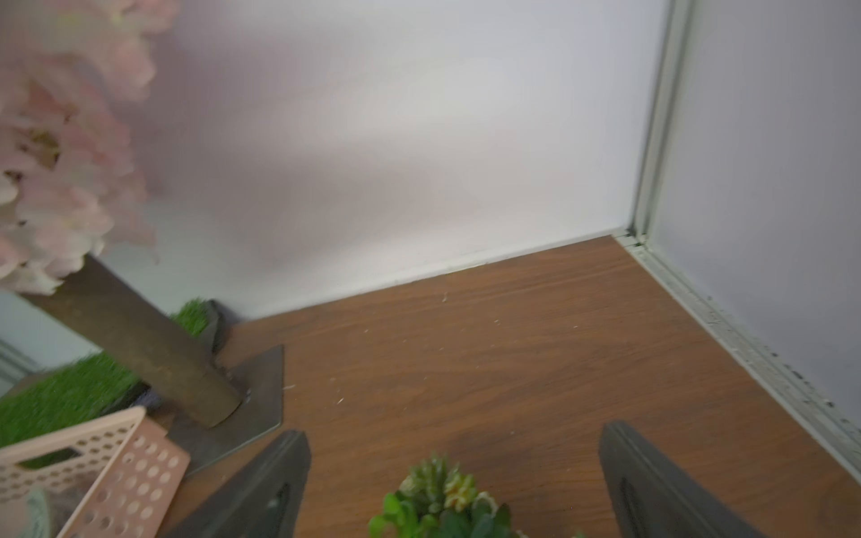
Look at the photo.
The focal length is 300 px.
(1) Relative to the small potted succulent at (437, 507), tell me if the trunk at (94, 303) is right or left in the image.
1: right
2: left
Solution: 2: left
(2) Left or right: which way does the pink basket at (141, 475) travel to reach the small potted succulent at (437, 507) in this shot?
1: right
2: left
Solution: 1: right
(3) The trunk at (94, 303) remains still. In the picture, must the small potted succulent at (437, 507) travel down or up to get to it?
1: down
2: up
Solution: 2: up
(4) The trunk at (94, 303) won't move. To reach it, does the pink basket at (141, 475) go up or down in the image?
1: down
2: up
Solution: 2: up
